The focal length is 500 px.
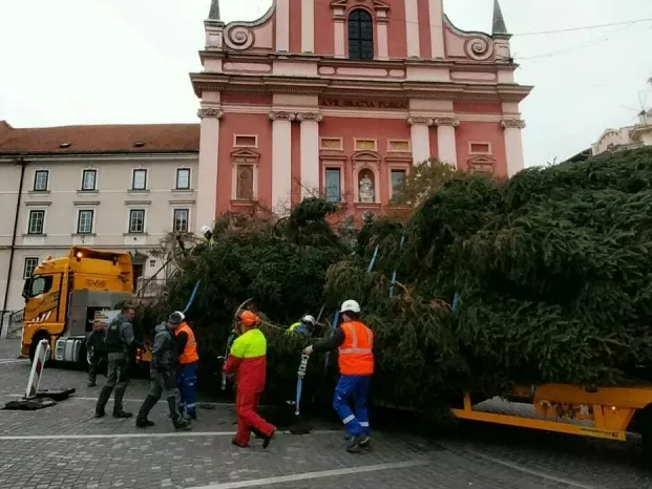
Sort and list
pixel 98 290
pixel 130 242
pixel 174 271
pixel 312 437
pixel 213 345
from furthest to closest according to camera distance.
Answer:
pixel 130 242 > pixel 98 290 > pixel 174 271 > pixel 213 345 > pixel 312 437

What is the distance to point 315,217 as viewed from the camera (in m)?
10.4

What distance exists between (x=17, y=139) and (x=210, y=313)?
38.3m

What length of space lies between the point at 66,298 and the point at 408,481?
12.6 metres

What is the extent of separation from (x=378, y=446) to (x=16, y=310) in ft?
113

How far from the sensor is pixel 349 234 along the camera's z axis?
10383 mm

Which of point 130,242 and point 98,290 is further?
point 130,242

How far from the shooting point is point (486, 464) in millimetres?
5914

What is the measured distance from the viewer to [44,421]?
287 inches

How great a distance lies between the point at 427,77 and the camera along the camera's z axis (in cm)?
2555

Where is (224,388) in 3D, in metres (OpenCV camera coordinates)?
(-1.91, 2.68, 9.35)

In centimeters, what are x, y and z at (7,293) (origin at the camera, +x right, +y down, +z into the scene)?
(-2207, 337, 3367)

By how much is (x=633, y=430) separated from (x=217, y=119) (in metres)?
21.9

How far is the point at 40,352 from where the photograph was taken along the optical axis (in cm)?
881

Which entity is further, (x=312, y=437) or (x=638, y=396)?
(x=312, y=437)

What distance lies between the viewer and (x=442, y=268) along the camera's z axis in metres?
7.05

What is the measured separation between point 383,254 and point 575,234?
3.05m

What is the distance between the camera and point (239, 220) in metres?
11.6

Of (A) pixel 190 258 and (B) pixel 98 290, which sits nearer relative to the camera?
(A) pixel 190 258

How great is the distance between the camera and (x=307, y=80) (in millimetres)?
24335

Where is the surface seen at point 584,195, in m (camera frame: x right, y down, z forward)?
(3.10, -0.60, 6.27)

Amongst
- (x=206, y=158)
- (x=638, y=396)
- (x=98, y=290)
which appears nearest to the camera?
(x=638, y=396)

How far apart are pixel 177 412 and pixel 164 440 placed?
0.84m
